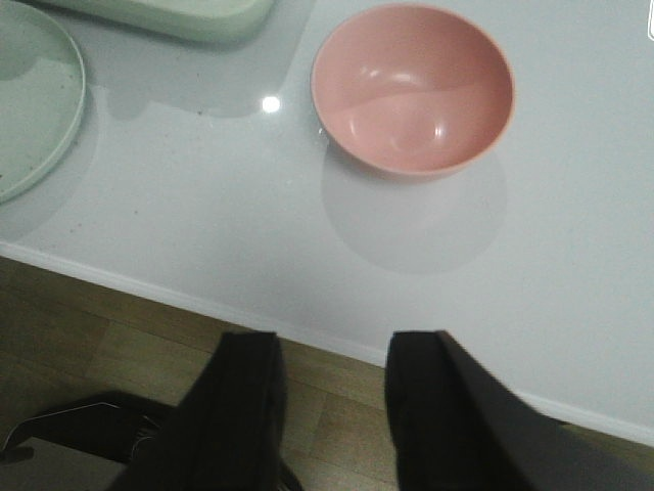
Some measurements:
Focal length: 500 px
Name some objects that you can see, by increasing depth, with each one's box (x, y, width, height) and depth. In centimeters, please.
- pink bowl: [311, 4, 202, 174]; 38.2 cm
- light green plate: [0, 0, 86, 203]; 38.8 cm

